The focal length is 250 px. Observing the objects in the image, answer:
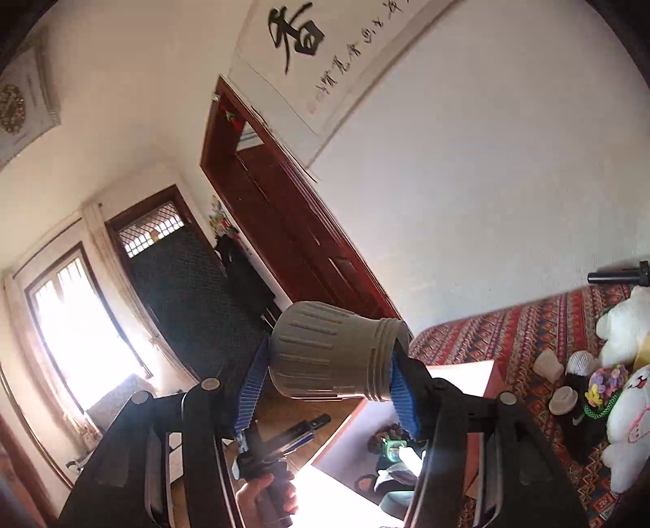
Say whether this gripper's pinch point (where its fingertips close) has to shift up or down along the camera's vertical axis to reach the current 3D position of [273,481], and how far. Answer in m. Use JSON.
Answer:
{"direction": "down", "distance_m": 0.238}

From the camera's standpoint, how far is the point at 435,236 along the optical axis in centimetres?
76.6

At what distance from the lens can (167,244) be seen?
2.078 m

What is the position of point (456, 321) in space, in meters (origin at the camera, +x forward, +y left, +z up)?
(0.783, -0.470, -0.183)

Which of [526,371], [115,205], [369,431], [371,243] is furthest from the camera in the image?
[115,205]

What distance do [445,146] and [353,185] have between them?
38.6 centimetres

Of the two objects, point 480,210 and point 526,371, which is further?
point 480,210

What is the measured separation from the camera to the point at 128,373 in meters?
1.546

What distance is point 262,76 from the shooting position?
823mm

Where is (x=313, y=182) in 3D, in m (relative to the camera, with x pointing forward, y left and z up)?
(1.011, 0.042, 0.367)

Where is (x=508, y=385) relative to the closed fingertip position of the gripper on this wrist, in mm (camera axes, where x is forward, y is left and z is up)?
(249, -390, -207)

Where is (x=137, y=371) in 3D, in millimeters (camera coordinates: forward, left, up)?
(1609, 1619, -881)

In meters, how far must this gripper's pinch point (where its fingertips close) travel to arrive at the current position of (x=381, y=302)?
1.058

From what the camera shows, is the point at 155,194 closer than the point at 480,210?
No

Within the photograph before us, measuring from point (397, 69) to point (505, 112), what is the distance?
322 mm

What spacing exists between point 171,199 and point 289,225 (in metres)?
1.490

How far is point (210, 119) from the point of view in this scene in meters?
1.249

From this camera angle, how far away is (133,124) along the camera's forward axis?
4.496ft

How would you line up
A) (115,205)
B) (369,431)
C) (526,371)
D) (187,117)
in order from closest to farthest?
(526,371)
(369,431)
(187,117)
(115,205)

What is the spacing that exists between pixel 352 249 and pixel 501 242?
0.629 metres

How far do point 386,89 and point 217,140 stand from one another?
4.169ft

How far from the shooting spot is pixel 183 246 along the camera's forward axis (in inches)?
84.20

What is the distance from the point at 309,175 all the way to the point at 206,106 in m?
0.967

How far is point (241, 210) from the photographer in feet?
5.783

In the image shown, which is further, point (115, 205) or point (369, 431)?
point (115, 205)

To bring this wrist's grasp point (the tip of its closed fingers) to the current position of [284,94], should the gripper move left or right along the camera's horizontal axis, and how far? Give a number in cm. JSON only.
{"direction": "left", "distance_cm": 16.0}

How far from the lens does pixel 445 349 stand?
2.243 feet
